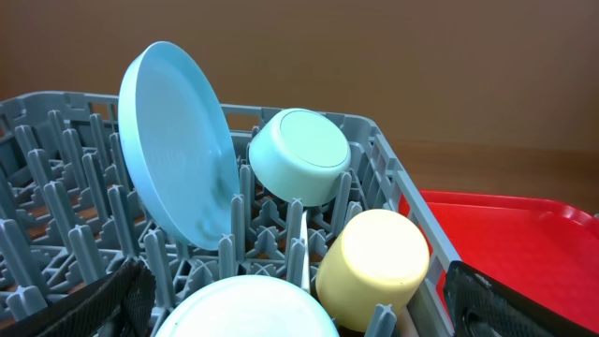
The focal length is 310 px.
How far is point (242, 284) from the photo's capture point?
17.4 cm

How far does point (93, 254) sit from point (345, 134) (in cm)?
34.6

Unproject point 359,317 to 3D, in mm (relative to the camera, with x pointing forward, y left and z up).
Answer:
(200, -39, -98)

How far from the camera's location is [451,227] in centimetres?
39.5

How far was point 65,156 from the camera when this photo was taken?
1.363 ft

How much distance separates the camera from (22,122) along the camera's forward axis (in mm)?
393

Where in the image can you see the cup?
[375,267]

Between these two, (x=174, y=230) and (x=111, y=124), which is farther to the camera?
(x=111, y=124)

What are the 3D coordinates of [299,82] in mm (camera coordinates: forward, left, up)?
(574, 3, 163)

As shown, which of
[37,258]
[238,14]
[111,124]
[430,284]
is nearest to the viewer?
[430,284]

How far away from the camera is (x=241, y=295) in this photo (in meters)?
0.168

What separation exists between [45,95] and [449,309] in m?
0.545

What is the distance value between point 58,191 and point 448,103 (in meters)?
0.630

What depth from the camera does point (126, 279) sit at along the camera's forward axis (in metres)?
0.082

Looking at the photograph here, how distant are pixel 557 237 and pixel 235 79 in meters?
0.555

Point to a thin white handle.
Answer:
(305, 266)

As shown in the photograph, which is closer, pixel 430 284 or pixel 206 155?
pixel 430 284

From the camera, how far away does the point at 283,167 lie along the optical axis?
30.4 cm

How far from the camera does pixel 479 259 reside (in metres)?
0.348
